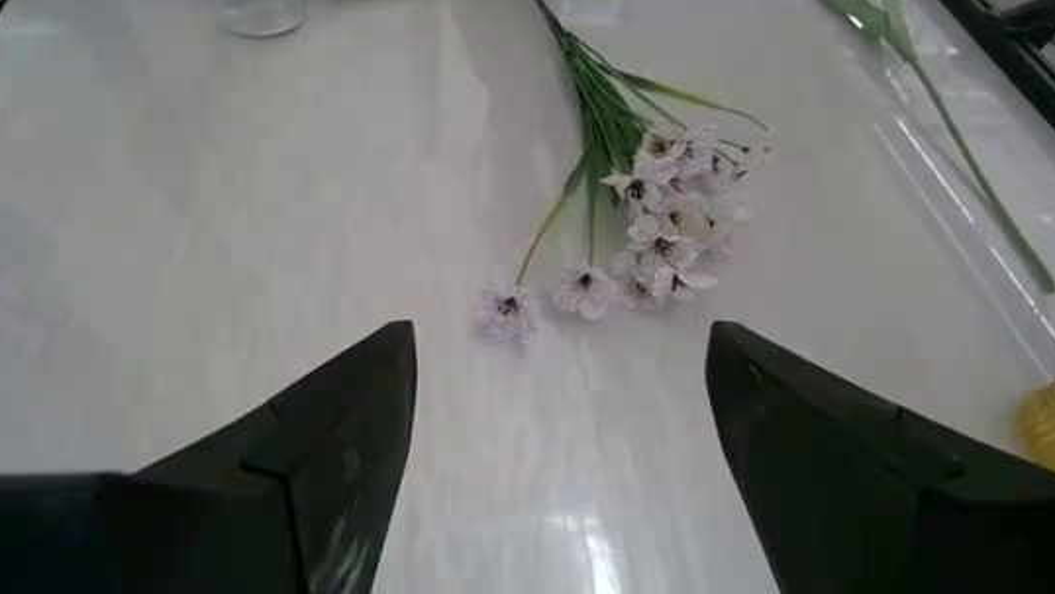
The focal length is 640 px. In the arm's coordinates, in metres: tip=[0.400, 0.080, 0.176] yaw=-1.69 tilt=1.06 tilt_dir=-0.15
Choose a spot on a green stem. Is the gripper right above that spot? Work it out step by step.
Green stem: pixel (1001, 214)
Spot straight below the gripper: (506, 584)
Offset right in the image ~ 0.307 m
Offset up in the image ~ 0.211 m
Image right, in the arm's axes = (cos(yaw), sin(yaw)) = (cos(-1.69), sin(-1.69)) = (-0.119, -0.993)
Image up, in the arm's axes = (-sin(yaw), cos(yaw)) = (0.993, -0.119)
Move = offset right * image right + offset up * image up = 0.307 * (-0.119, -0.993) + 0.211 * (0.993, -0.119) = (0.173, -0.330) m
New position = tip + move = (0.400, 0.080) + (0.173, -0.330) = (0.573, -0.250) m
Length of the move = sqrt(0.173**2 + (-0.330)**2) = 0.373 m
Lined up (within 0.02 m)? 0.373 >= 0.02, so no
